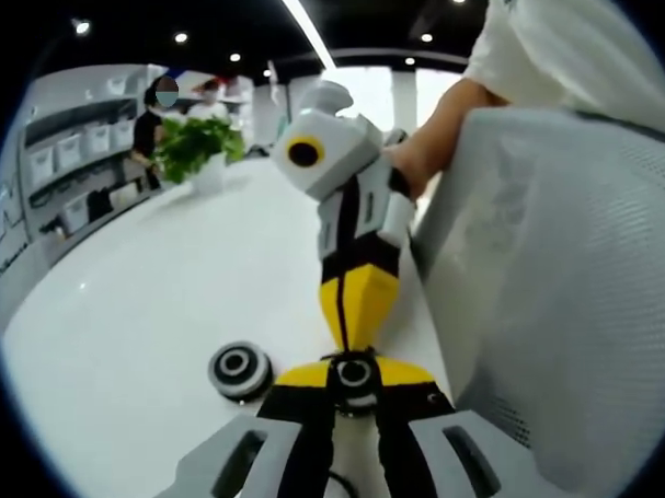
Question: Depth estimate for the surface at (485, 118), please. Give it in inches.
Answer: 7.1 inches

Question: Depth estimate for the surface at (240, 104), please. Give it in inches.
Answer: 135.0 inches

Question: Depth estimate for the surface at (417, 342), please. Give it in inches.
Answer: 6.0 inches

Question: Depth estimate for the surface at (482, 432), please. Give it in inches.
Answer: 1.6 inches

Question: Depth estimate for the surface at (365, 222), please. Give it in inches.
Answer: 5.7 inches

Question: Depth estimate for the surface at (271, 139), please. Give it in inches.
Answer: 178.0 inches

